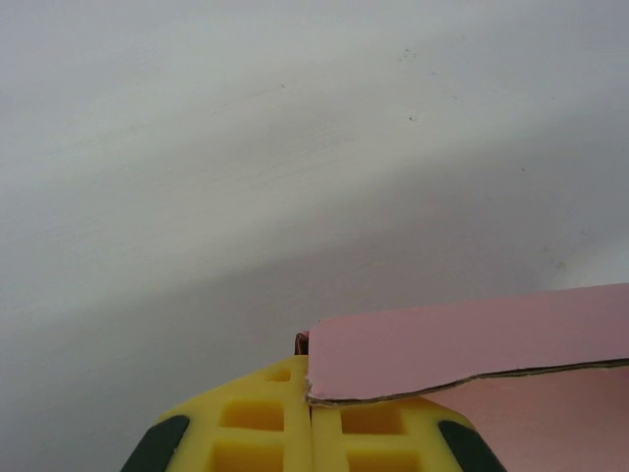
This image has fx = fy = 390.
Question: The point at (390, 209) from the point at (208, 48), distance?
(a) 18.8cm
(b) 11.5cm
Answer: (a)

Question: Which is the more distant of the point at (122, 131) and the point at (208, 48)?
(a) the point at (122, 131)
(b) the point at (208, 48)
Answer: (b)

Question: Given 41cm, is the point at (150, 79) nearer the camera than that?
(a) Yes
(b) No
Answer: (a)

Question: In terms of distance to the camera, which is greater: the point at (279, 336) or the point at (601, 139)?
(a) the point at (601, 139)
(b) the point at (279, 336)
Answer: (a)

